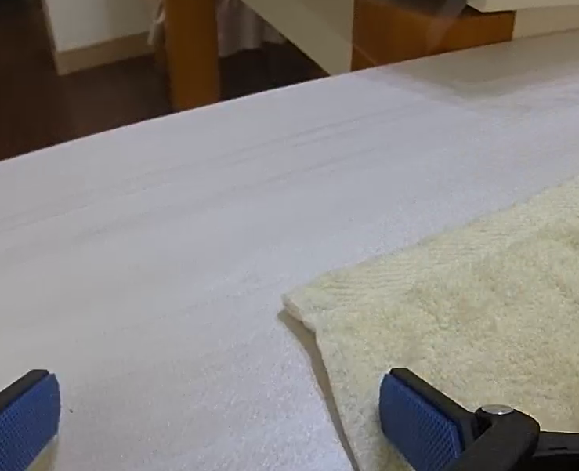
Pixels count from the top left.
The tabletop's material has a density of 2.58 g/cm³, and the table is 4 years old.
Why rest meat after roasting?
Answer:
Resting helps the meat keep more of its juices when it is cut.
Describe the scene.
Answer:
A pale yellow towel lies on a whitish tabletop, with parts of a gripper showing at the bottom edge. Behind the table are a dark floor and some white and orange-brown wooden furniture.
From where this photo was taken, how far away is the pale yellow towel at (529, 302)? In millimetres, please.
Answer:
193 millimetres
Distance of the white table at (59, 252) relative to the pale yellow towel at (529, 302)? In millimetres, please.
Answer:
174 millimetres
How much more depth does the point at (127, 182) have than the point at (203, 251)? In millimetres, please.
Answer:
33 millimetres
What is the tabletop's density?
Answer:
2.58 g/cm³
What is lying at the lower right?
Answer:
It is a pale yellow towel.
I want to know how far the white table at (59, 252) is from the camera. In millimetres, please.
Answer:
212 millimetres
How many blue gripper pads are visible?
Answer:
Two
